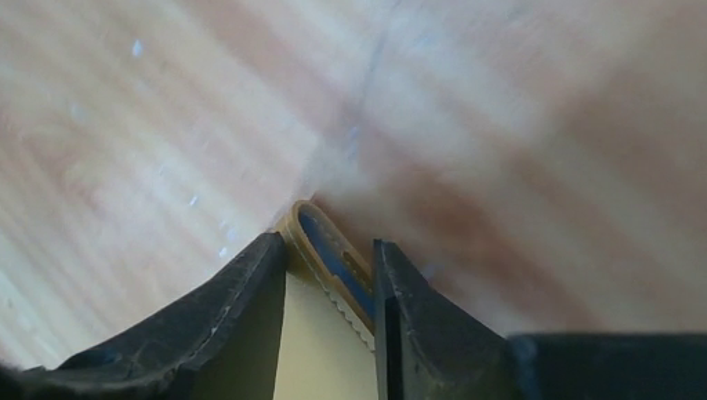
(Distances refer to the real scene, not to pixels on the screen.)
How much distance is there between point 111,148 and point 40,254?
7.4 centimetres

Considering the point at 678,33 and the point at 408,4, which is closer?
the point at 678,33

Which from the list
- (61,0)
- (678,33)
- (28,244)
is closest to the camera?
(678,33)

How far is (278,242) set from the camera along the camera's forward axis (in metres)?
0.15

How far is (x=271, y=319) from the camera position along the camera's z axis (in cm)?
13.2

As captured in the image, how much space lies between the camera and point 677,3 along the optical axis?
4.03 inches

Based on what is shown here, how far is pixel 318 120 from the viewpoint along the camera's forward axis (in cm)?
14.7

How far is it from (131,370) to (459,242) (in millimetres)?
87

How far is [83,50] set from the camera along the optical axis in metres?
0.18

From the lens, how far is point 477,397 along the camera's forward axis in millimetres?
44

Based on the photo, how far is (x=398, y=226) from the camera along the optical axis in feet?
0.48

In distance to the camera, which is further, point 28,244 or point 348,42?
point 28,244

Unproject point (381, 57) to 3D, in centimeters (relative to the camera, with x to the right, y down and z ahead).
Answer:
(0.6, -3.2, 13.3)

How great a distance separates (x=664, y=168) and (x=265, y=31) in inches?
3.73

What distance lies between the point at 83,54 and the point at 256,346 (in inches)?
4.68

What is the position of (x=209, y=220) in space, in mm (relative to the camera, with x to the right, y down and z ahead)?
(-44, 6, 180)

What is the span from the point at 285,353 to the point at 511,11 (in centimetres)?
11.2

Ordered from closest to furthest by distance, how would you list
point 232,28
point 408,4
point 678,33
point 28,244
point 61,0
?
point 678,33 < point 408,4 < point 232,28 < point 61,0 < point 28,244

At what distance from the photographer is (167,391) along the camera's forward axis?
6.2 cm

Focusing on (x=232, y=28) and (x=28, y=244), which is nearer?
(x=232, y=28)

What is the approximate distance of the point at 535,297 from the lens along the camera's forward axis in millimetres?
136

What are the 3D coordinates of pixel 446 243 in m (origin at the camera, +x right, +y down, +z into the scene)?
(0.022, 0.010, 0.142)

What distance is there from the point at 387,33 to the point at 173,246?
10.4cm
